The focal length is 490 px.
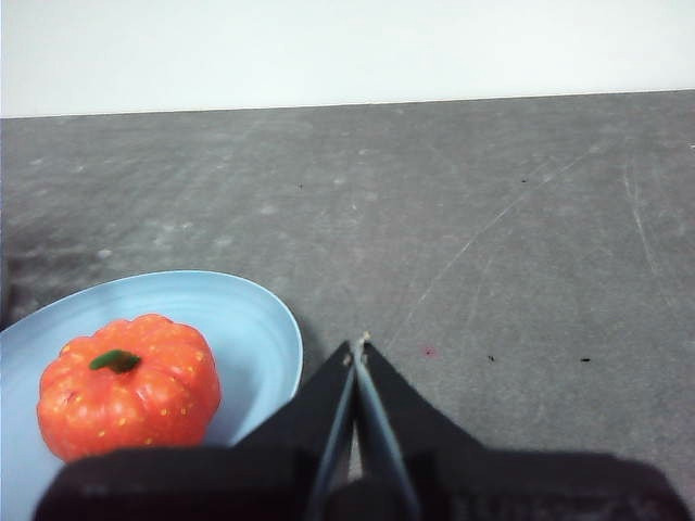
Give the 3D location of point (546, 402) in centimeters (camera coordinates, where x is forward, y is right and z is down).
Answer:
(26.1, 10.1, 7.6)

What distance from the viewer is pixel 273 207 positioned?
1.554ft

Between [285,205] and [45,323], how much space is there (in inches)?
8.92

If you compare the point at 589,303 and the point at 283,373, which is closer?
the point at 283,373

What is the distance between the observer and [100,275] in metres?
0.40

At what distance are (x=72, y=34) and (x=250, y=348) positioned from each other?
0.68 m

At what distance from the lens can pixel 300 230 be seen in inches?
17.03

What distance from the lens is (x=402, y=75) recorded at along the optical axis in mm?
716

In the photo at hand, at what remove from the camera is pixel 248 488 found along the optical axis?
52 millimetres

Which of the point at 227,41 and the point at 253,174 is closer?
the point at 253,174

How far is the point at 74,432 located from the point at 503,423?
0.20m

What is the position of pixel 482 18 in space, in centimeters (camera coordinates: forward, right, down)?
(66.1, 17.0, -32.3)

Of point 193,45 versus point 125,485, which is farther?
point 193,45

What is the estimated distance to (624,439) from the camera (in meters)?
0.24

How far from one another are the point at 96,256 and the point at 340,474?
0.39 m

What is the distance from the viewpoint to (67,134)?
0.72 meters

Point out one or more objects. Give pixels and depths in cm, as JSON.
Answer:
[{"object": "pumpkin", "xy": [131, 384], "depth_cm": 21.2}]

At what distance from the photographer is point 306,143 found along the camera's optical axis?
0.62 metres
